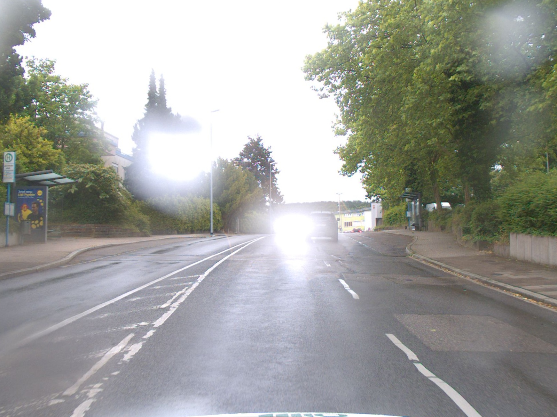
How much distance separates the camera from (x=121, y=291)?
10.9 metres

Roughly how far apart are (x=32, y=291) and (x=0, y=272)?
291 centimetres

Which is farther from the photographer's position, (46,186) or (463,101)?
(46,186)

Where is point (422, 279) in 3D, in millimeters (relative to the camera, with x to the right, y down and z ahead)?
(3346, 1575, 13063)

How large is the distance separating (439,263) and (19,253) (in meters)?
13.9

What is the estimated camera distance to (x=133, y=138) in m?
61.1

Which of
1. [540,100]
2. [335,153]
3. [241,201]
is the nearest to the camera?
[540,100]

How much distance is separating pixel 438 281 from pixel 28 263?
11.1 metres

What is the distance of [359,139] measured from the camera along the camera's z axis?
3489 centimetres

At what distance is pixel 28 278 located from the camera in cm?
1317

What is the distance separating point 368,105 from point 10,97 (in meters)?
14.7

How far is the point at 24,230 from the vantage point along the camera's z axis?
22615mm

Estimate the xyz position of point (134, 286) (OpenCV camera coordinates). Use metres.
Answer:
(-2.94, 1.52, 11.46)

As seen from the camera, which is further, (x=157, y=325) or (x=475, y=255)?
(x=475, y=255)

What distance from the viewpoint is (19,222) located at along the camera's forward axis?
2415 centimetres

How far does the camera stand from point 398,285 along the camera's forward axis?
40.1ft

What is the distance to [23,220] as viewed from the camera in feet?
79.3

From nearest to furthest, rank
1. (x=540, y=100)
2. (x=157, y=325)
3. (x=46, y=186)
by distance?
1. (x=157, y=325)
2. (x=540, y=100)
3. (x=46, y=186)

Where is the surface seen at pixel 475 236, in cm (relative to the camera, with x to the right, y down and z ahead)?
(730, 99, 2095)

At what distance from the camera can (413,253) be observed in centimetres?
2037

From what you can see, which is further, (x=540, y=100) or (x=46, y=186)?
(x=46, y=186)

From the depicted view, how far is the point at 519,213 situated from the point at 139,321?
13.0 metres

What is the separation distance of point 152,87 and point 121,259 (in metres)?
34.0
